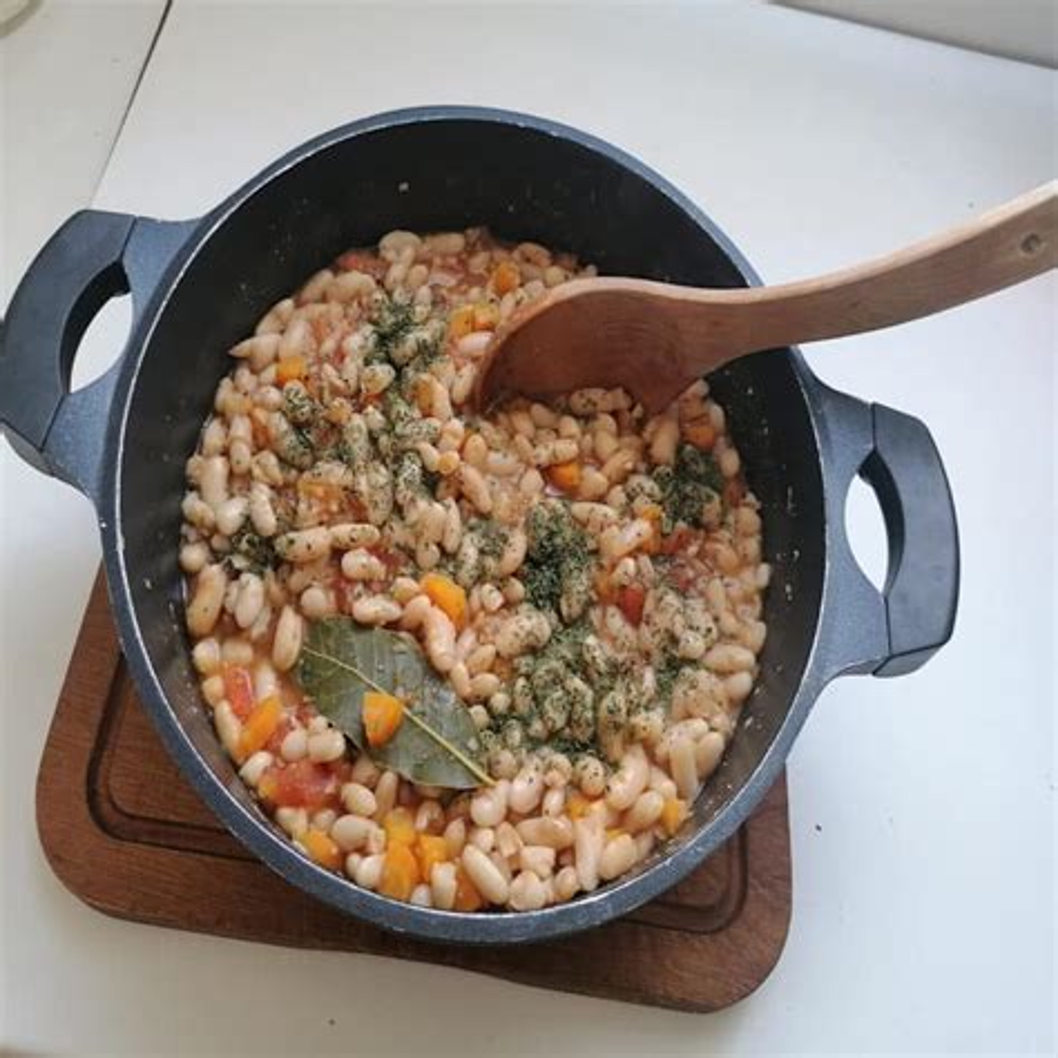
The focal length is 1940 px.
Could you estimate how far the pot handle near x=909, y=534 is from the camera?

About 23.3 inches.

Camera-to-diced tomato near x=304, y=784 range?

About 23.8 inches.

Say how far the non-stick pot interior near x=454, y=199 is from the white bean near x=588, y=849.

About 9.5 inches.

